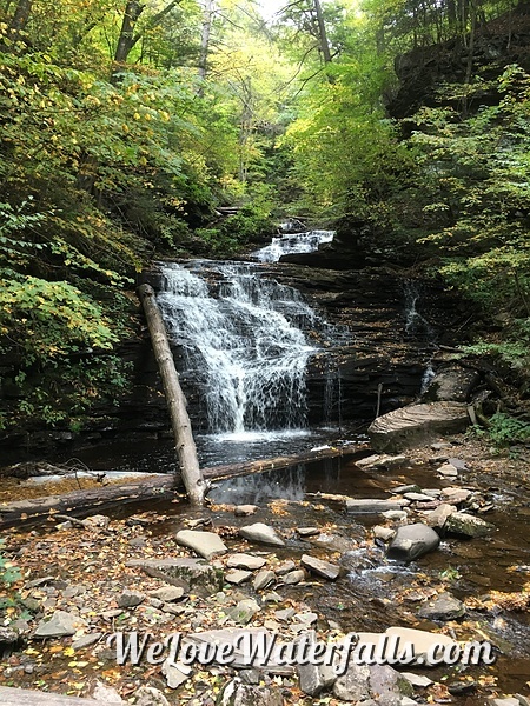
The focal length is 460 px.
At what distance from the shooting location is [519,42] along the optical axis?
46.9ft

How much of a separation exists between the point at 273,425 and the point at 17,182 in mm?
6814

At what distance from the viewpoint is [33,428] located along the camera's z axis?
820 centimetres

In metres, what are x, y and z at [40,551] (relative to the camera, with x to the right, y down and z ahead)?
(-1.98, 1.76, 4.08)

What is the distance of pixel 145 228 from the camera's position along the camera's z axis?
47.9ft

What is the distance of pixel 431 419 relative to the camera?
29.6 ft

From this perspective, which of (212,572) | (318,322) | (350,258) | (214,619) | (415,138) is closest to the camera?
(214,619)

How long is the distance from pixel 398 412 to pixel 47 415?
6764 millimetres

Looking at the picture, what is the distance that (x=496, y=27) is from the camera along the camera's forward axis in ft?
50.1

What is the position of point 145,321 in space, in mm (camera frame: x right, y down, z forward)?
(-2746, -717, 10602)

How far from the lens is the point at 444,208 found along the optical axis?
37.3 ft

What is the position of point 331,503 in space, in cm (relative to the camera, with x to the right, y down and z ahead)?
(85, 191, 587)

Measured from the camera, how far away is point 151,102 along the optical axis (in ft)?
21.2

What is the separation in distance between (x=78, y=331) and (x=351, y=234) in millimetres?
11425

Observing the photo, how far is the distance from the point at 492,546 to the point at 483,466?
2963 millimetres

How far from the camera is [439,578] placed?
3883 mm

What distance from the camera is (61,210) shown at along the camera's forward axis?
22.5ft

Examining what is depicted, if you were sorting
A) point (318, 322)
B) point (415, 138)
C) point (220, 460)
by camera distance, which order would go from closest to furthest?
point (220, 460), point (415, 138), point (318, 322)

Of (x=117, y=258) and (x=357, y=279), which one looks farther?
(x=357, y=279)

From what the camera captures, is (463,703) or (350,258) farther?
(350,258)

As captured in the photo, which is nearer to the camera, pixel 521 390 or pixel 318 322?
pixel 521 390

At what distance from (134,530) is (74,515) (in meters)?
0.88

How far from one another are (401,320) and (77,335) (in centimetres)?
972
